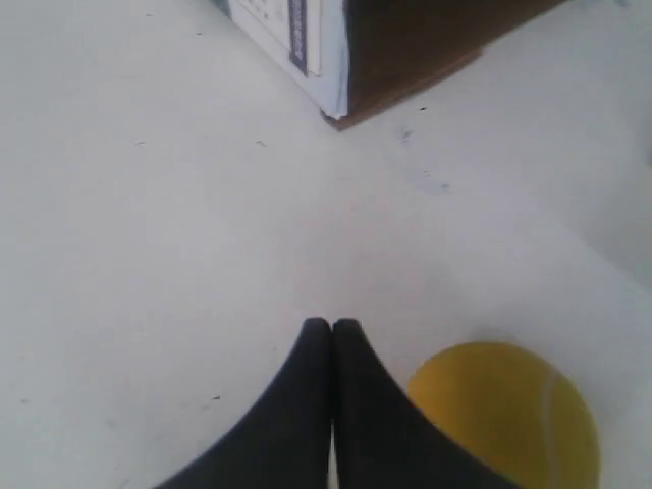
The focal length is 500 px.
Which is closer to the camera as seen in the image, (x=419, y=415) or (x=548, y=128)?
(x=419, y=415)

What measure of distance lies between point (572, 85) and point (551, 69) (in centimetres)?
1.4

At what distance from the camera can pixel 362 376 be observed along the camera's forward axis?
0.088 m

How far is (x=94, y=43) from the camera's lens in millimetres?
275

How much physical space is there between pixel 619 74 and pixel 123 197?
0.272 m

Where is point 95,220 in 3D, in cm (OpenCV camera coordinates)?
(-9.8, -0.1, 21.6)

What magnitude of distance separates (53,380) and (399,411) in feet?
0.497

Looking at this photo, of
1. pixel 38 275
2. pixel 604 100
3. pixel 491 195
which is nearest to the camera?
pixel 38 275

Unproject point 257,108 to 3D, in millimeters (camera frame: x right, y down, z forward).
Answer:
(-34, -58, 258)

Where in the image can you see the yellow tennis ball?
(506, 418)

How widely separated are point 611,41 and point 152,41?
10.47 inches

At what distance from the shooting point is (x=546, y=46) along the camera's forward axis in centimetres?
29.4

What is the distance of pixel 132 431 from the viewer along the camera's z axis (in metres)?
0.174

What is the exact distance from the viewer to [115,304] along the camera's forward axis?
19.7 cm

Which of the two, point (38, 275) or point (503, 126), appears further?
point (503, 126)

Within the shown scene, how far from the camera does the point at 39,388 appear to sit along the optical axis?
0.179 m

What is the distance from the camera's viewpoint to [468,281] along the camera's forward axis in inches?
8.37

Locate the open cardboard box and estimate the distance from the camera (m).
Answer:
(336, 61), 0.209 m

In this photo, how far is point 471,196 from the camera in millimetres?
236
